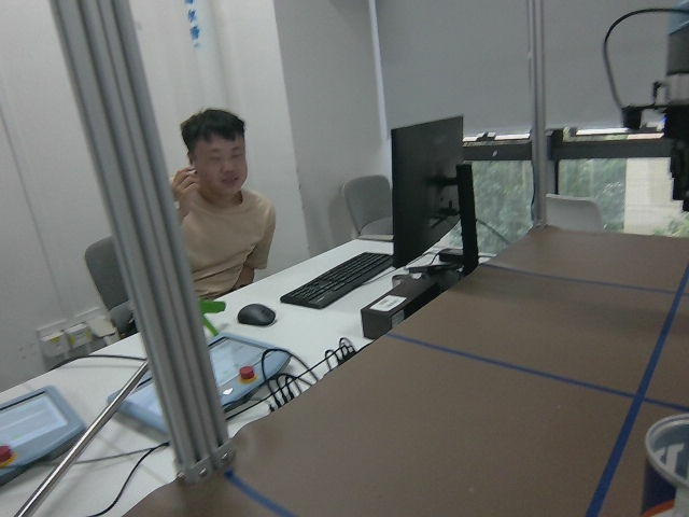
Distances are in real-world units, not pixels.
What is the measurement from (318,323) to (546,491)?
2.444 feet

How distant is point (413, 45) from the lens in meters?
2.720

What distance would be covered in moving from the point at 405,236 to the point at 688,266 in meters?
0.598

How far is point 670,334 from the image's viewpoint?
31.14 inches

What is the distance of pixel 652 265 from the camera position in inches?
42.36

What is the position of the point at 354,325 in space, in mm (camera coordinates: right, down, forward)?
(24, 154, 1177)

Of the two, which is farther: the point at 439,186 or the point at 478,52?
the point at 478,52

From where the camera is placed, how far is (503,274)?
1117mm

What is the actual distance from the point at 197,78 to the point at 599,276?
2.090 metres

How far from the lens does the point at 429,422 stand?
2.109ft

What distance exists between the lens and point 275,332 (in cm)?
118.2

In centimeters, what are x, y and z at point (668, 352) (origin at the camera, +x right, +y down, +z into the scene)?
(48.3, 13.8, 74.3)

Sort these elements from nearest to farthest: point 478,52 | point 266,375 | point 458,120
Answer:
1. point 266,375
2. point 458,120
3. point 478,52

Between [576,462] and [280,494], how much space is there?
1.074 ft

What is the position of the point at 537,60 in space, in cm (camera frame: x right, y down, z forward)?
(50.9, -52.6, 131.4)

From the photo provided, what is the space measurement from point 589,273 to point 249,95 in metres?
1.875

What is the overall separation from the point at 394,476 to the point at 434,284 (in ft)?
2.258

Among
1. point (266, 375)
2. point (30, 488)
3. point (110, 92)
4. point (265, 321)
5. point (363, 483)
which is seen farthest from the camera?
point (265, 321)

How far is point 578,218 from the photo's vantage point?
2040 mm

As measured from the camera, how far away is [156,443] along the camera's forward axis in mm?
816

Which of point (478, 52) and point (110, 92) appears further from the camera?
point (478, 52)

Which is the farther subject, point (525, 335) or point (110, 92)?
point (525, 335)

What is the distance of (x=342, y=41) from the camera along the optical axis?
8.484 feet
